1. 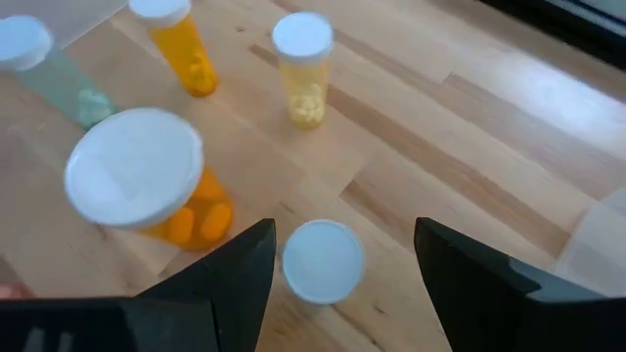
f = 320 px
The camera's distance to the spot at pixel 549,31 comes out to 21.4 centimetres.
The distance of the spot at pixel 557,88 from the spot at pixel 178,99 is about 23.5 centimetres.
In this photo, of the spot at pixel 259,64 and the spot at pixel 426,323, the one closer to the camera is the spot at pixel 426,323.
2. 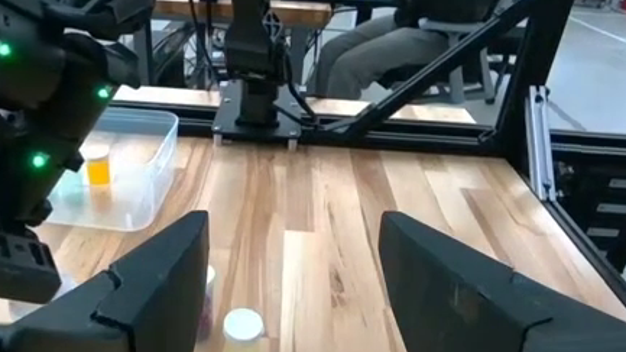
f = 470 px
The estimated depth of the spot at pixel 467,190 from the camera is 64.0 centimetres.
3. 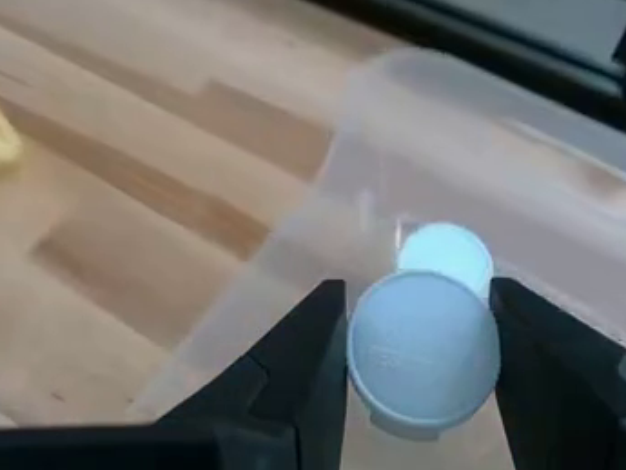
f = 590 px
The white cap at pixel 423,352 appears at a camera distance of 9.0 centimetres.
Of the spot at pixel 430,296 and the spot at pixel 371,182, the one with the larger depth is the spot at pixel 371,182.
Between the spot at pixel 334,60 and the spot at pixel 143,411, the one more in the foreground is the spot at pixel 143,411.
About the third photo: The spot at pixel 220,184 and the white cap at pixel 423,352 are 17.9 centimetres apart.
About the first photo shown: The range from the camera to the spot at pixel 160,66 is 19.8 centimetres.
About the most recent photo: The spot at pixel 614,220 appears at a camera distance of 23.9 centimetres.
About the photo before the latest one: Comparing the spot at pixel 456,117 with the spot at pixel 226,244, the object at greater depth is the spot at pixel 456,117.
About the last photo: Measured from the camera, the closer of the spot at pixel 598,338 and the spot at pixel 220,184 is the spot at pixel 598,338.
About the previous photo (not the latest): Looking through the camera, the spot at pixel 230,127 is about 68.3 centimetres away.
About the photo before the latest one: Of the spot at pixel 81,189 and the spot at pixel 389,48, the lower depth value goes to the spot at pixel 81,189.
